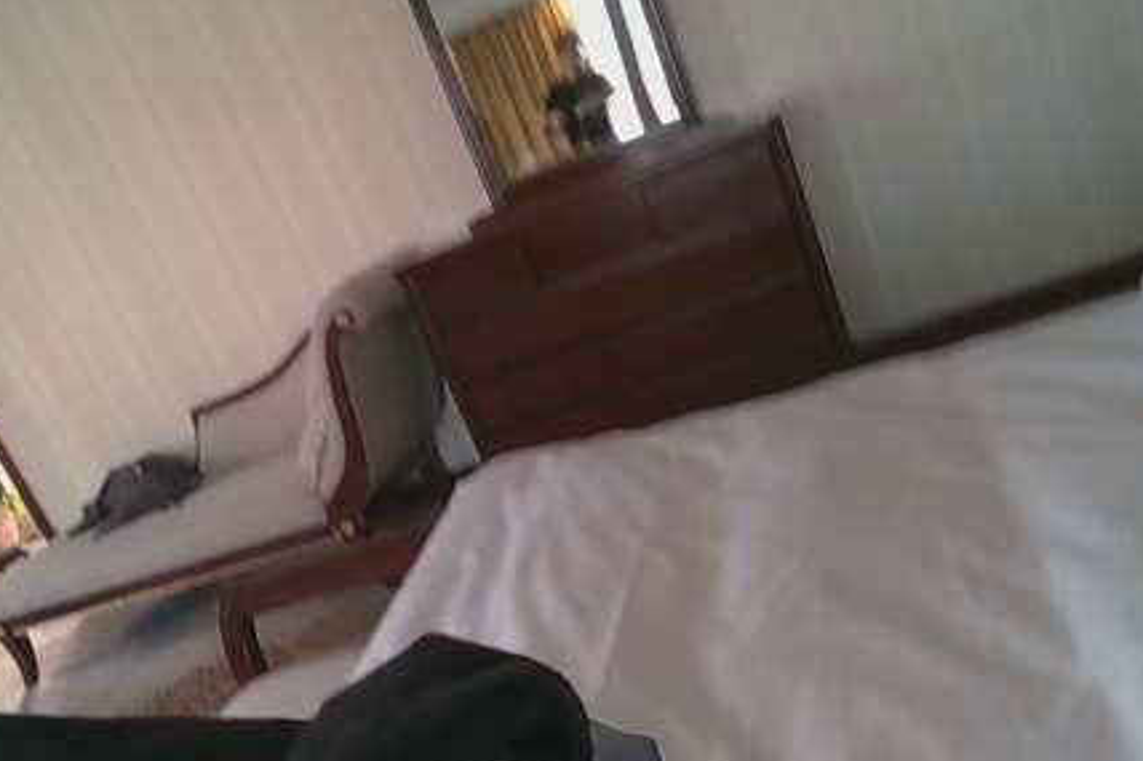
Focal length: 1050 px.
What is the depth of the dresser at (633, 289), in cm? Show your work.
Actual size ≈ 112.9 cm
Edge pixels: (436, 352), (815, 232)
Apparent size = √((815 - 436)² + (352 - 232)²) = 398 px
Depth = focal length × actual size / apparent size = 1050 × 112.9 / 398 = 297.9 cm
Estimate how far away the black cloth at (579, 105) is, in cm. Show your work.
Actual size ≈ 20.1 cm
Edge pixels: (578, 79), (582, 148)
Apparent size = √((582 - 578)² + (148 - 79)²) = 69 px
Depth = focal length × actual size / apparent size = 1050 × 20.1 / 69 = 305.9 cm
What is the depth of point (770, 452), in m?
1.279
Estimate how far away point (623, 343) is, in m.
3.000
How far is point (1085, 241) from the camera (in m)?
3.060
